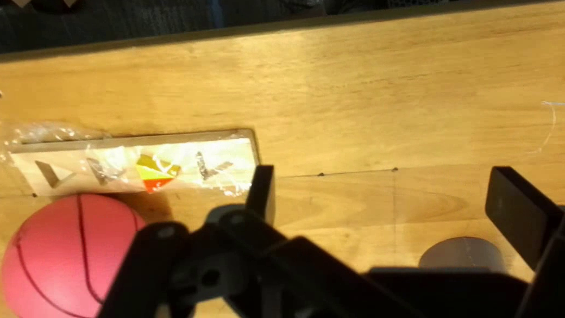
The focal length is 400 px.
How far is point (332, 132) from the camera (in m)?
0.35
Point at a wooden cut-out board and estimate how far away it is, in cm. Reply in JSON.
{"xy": [131, 155], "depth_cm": 34.8}
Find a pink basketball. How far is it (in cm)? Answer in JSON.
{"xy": [63, 255], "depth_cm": 31.7}
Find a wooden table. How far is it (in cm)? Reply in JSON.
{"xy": [365, 79], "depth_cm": 31.5}
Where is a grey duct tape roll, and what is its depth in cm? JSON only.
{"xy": [460, 251], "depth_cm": 41.0}
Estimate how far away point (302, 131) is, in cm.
34.7
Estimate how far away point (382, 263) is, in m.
0.45
